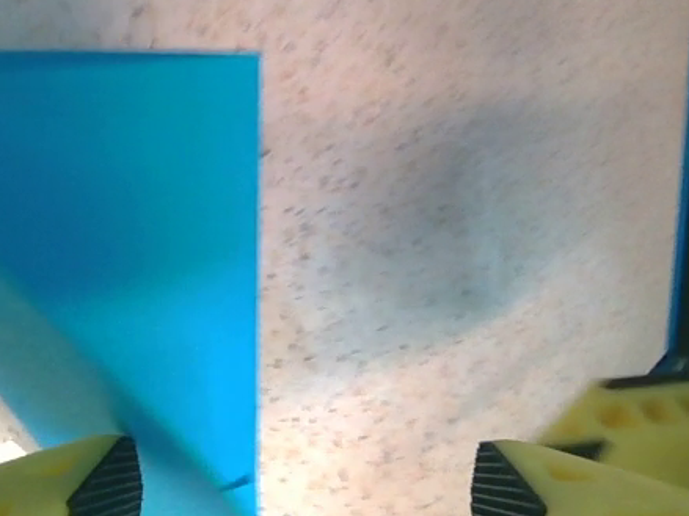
Before approaching the bright blue pointed paper plane, the arm must first move 5.0 centimetres left and 2.1 centimetres up.
The approach depth from the fingertips to the bright blue pointed paper plane is about 4.1 centimetres.
